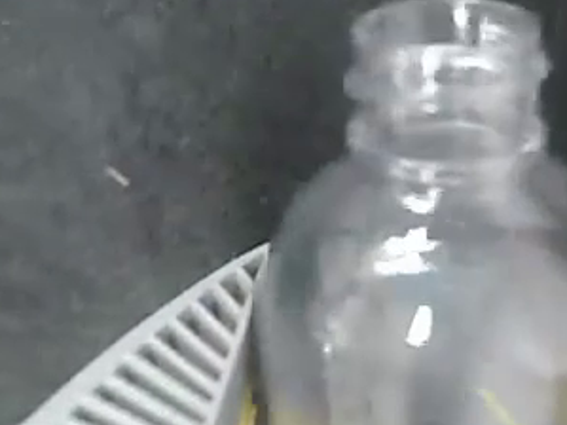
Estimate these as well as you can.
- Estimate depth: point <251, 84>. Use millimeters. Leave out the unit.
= 108
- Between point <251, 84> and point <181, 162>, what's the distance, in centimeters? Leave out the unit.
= 1.4
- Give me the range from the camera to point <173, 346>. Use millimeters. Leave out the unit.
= 107
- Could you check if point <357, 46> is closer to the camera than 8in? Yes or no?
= Yes.
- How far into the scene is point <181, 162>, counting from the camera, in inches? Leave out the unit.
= 4.5
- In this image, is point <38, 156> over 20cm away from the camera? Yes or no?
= No.
